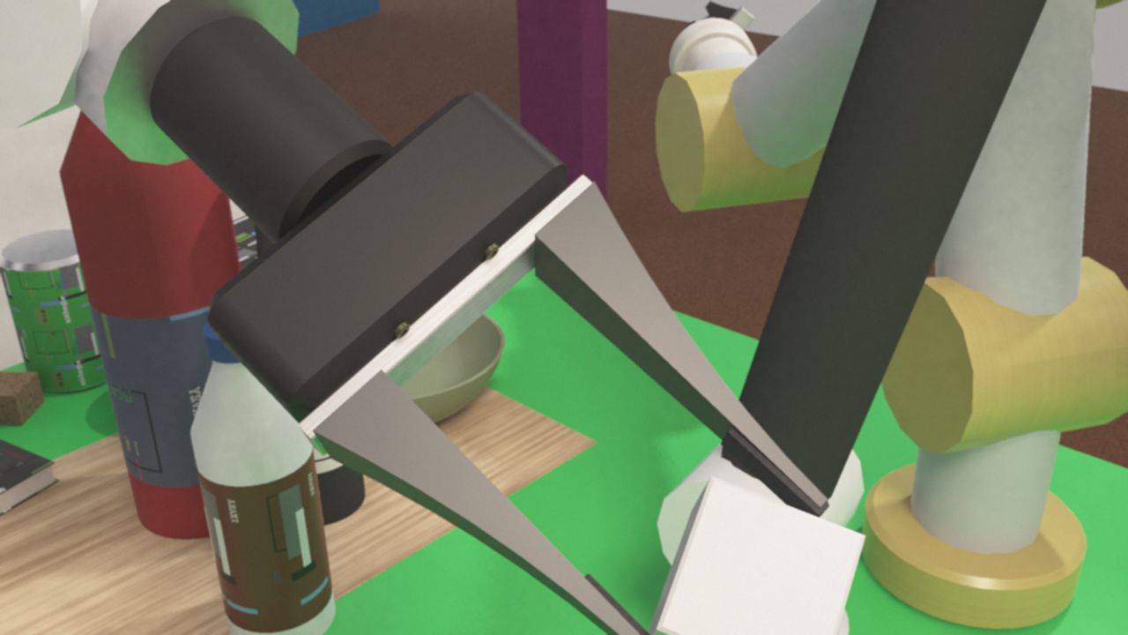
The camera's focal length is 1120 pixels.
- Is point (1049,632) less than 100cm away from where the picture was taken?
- yes
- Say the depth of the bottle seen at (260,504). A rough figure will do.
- 57cm
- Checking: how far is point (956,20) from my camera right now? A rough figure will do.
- 39cm
